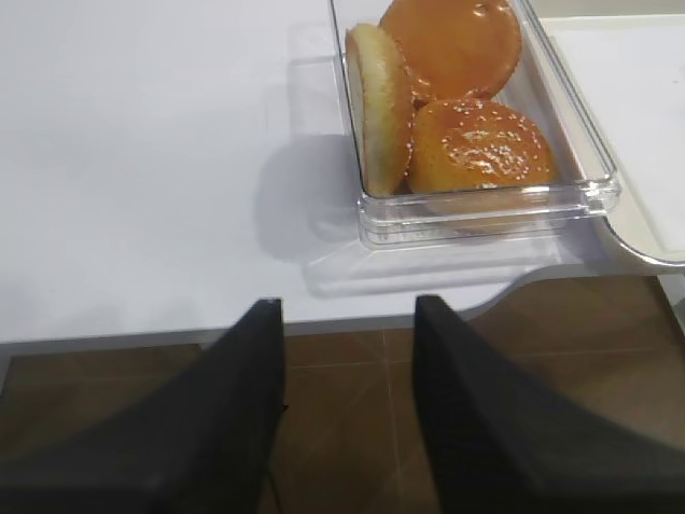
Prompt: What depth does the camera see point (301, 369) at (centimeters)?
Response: about 105.1 centimetres

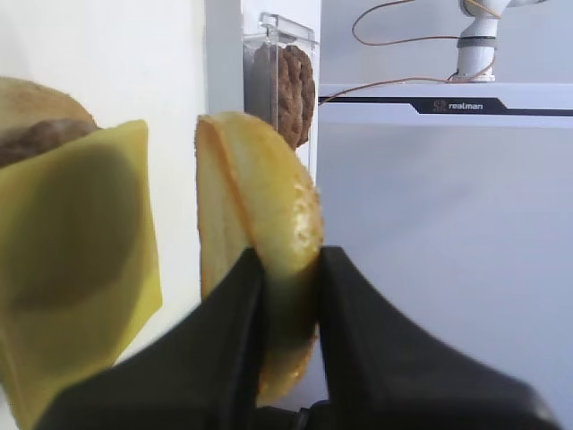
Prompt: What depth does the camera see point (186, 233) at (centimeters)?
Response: about 29.9 centimetres

